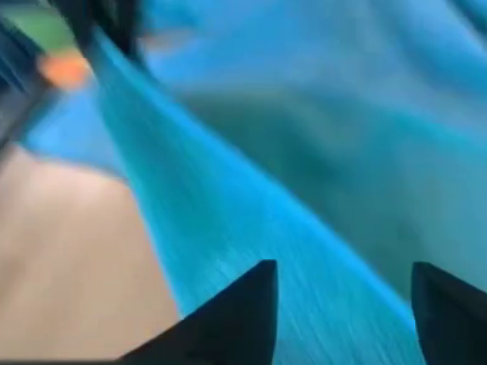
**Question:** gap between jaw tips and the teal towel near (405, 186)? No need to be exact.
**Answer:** 13 centimetres

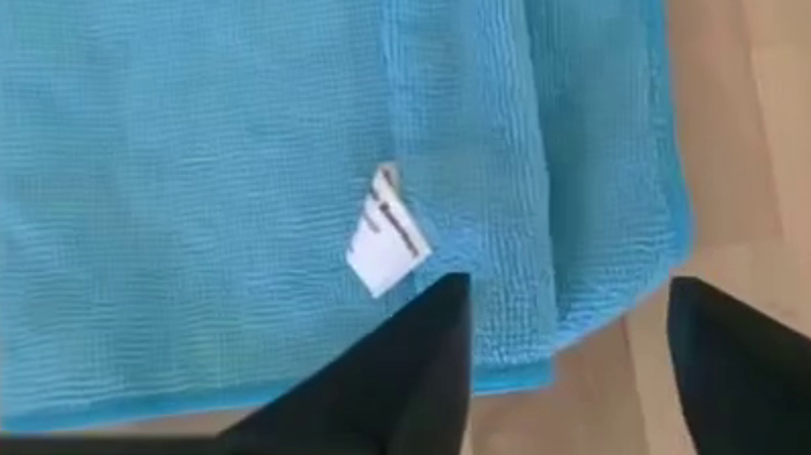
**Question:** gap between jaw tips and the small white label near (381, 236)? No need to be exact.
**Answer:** 7 centimetres

